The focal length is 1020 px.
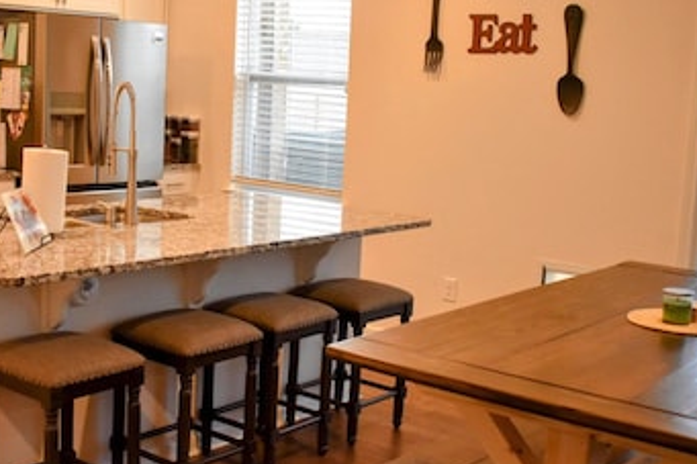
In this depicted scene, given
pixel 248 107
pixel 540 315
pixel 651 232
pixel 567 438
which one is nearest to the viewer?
pixel 567 438

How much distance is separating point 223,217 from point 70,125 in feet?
5.91

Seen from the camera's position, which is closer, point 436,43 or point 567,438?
point 567,438

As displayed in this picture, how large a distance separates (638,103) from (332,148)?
186cm

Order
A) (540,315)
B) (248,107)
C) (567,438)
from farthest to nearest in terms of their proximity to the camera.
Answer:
(248,107) → (540,315) → (567,438)

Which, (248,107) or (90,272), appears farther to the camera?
(248,107)

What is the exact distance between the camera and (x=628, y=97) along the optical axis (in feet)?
15.7

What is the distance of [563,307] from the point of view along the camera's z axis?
9.59 feet

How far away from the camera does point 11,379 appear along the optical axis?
2936 mm

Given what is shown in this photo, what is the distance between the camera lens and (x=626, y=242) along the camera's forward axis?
484cm

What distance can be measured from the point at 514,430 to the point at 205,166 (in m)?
4.44

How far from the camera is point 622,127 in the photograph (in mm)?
4817

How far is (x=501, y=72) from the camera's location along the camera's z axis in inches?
202

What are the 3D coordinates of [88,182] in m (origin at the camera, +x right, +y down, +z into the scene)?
(-1.43, -0.27, 5.56)

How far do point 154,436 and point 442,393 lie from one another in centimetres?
174

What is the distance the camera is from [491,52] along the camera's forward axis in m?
5.15

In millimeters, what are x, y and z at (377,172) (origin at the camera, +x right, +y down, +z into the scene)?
(156, -328, 5639)

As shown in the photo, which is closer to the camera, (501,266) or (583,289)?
(583,289)

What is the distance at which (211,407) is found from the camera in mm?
3808

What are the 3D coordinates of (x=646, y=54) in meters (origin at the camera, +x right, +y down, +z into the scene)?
(1.36, -0.81, 4.72)

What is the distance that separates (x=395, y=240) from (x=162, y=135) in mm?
1586

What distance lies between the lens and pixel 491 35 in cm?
514

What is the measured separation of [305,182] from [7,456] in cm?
314
